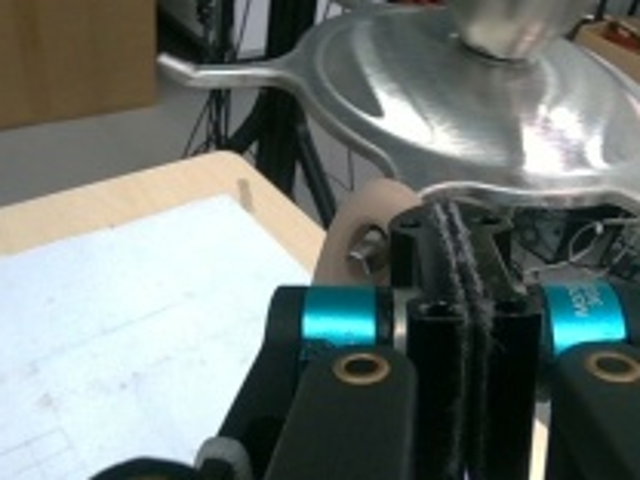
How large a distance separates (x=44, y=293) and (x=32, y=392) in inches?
4.29

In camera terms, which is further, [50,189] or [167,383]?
[50,189]

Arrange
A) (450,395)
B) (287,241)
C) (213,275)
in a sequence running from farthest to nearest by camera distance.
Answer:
(287,241) → (213,275) → (450,395)

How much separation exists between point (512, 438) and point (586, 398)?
2.3 cm

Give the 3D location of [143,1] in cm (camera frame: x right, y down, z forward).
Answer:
(-49.9, -68.0, 194.5)

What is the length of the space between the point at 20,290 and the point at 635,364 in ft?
2.03

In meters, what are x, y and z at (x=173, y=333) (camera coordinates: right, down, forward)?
(-0.125, 0.081, 0.594)

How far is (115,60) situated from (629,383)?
6.938 ft

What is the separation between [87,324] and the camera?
59.1 cm

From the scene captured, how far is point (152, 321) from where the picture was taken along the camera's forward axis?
60.2cm

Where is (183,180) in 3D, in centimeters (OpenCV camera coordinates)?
(-15.6, -7.0, 79.0)

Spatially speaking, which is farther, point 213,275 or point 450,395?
point 213,275

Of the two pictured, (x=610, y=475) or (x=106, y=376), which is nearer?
(x=610, y=475)

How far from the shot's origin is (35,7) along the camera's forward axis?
1.81m

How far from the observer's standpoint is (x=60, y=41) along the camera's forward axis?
1896 millimetres

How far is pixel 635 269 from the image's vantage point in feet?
5.61

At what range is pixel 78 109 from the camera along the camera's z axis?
2044 millimetres

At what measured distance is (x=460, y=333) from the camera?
83 mm

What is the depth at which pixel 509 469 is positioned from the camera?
0.286ft

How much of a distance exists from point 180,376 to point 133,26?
1647 millimetres

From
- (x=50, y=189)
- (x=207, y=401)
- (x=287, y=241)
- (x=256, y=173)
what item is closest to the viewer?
(x=207, y=401)

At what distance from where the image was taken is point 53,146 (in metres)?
1.94

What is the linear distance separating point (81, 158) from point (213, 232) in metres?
1.33
